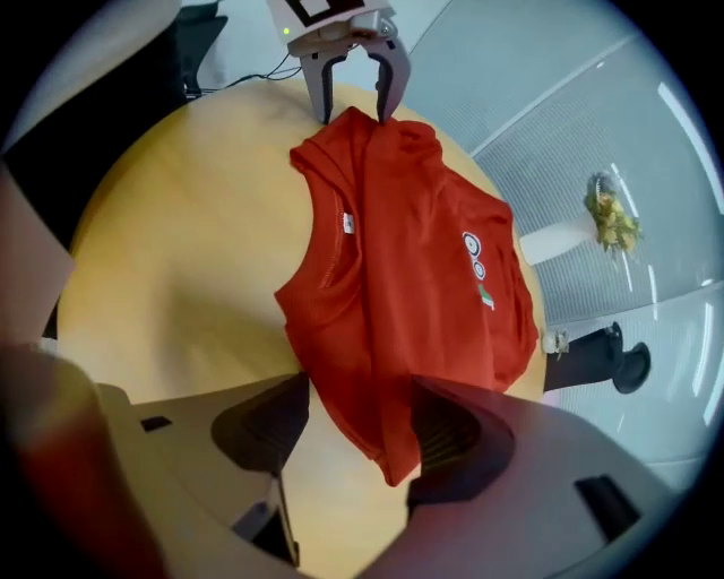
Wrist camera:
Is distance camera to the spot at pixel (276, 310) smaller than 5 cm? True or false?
False.

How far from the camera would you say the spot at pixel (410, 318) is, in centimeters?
~12.8 cm.

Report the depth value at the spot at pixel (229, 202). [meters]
~0.108 m.

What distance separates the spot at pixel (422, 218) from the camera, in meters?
~0.164 m.

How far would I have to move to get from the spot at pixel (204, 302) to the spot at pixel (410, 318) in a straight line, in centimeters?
~14.7 cm.

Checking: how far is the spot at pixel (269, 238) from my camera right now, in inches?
~4.6 in.

